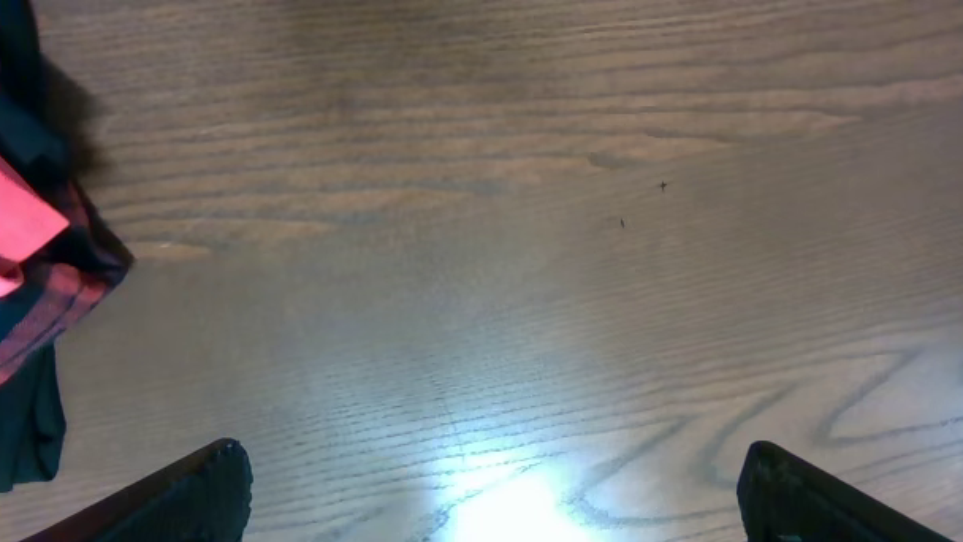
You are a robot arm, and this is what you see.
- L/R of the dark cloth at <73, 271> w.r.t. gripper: left
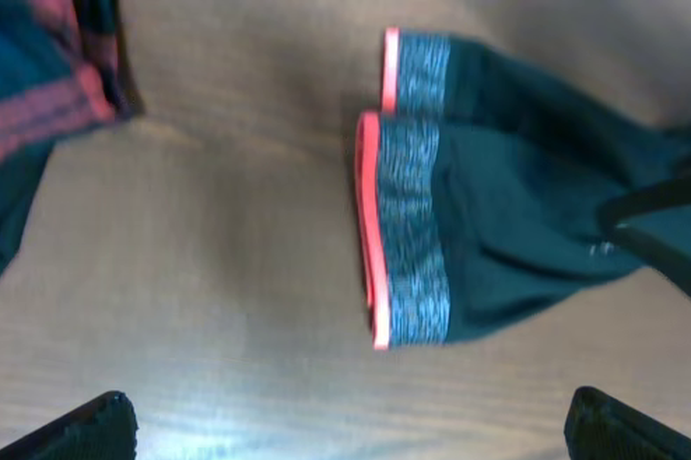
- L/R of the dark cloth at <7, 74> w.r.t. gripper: left
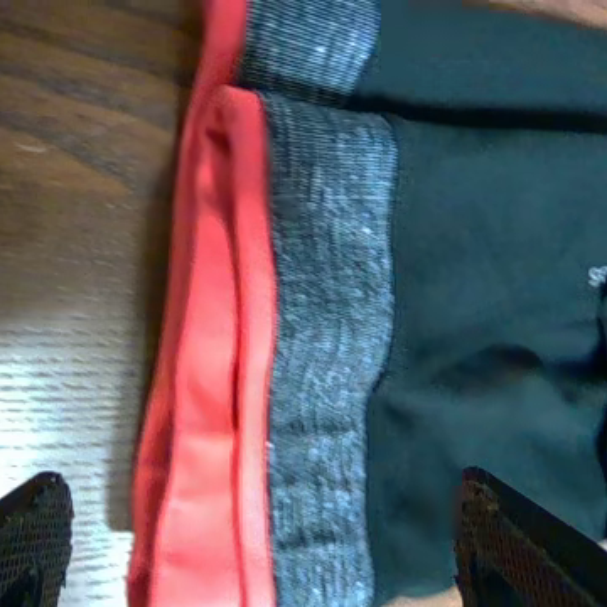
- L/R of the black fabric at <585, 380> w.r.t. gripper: right
